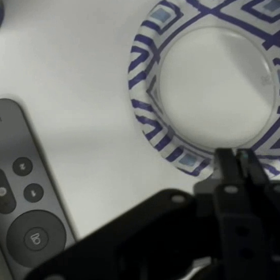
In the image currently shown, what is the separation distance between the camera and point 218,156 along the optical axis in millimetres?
157

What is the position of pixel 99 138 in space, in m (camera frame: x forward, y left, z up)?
(0.278, 0.029, 0.002)

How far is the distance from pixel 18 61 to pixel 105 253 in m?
0.21

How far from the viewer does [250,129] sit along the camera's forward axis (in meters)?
0.29

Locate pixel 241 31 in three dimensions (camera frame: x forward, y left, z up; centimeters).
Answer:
(29.7, -8.2, 8.8)

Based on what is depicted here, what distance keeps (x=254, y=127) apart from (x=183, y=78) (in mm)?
69

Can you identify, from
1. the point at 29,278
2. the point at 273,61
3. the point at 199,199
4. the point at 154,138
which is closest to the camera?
the point at 29,278

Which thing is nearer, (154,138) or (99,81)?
(154,138)

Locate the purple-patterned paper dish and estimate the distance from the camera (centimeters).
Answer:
(216, 89), 29.2 centimeters

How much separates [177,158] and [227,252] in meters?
0.16

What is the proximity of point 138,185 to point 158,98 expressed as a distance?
0.216 feet

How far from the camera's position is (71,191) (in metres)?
0.27

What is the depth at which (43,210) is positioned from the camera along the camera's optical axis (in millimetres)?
263

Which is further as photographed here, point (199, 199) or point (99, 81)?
point (99, 81)

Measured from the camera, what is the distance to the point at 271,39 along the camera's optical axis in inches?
11.38

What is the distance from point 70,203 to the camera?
27.2 cm

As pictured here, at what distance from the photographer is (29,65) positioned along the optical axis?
27.5 centimetres

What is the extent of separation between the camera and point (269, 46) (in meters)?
0.29
